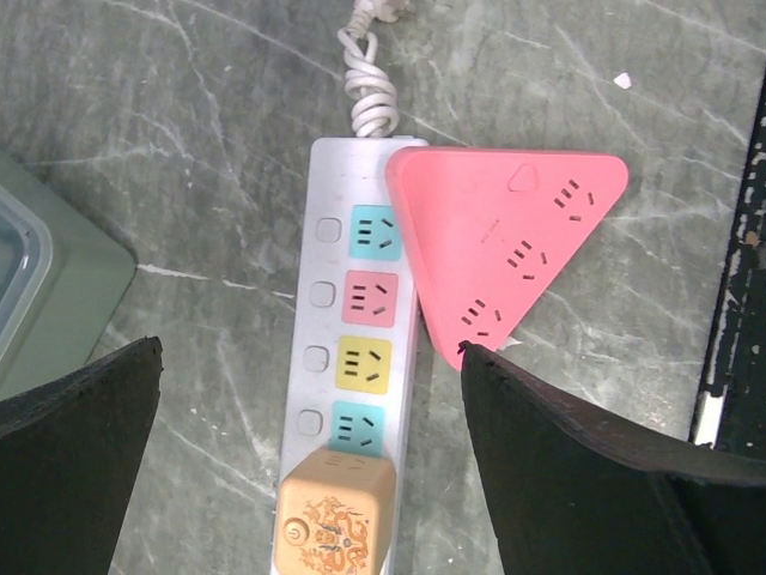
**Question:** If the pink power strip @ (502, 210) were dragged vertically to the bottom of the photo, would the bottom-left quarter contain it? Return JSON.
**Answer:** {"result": "no"}

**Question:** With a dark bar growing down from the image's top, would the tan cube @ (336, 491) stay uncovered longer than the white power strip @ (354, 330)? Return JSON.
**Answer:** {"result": "yes"}

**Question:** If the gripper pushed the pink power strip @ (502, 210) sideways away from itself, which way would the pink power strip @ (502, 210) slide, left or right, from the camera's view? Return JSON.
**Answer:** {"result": "right"}

